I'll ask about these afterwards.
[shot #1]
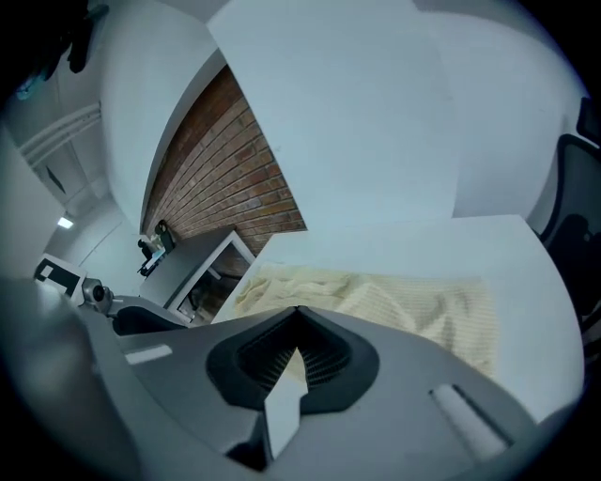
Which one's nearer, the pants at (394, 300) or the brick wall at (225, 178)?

pants

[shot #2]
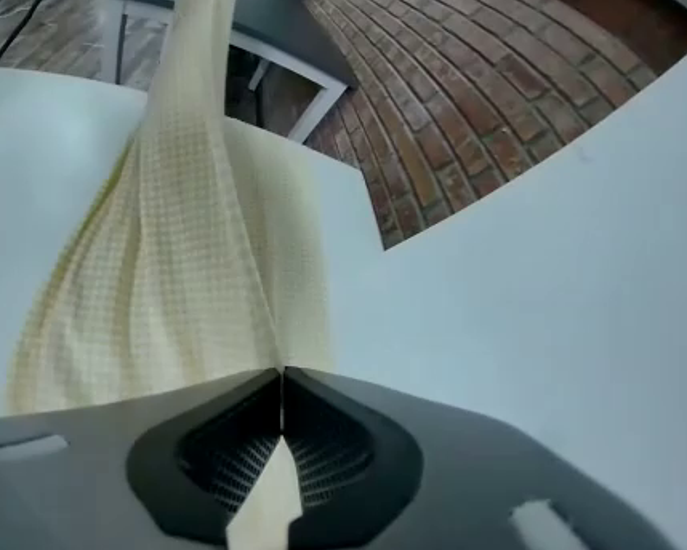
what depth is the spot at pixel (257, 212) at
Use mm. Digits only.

217

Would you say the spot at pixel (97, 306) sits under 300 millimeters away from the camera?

Yes.

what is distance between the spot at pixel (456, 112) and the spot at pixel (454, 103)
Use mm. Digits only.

29

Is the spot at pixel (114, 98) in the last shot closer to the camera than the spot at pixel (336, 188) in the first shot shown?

Yes.

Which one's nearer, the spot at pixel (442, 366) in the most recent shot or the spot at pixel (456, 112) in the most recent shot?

spot at pixel (442, 366) in the most recent shot

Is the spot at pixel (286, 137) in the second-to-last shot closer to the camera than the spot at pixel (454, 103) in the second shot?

Yes.

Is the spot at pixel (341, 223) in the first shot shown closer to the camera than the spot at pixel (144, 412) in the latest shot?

No.

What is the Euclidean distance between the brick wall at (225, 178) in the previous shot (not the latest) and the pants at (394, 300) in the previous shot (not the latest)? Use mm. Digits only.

858

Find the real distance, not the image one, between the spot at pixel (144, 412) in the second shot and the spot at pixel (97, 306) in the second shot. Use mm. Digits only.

127

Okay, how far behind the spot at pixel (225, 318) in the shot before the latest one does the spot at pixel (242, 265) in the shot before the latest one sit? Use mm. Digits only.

1036

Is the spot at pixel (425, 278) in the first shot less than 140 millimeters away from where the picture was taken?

No.

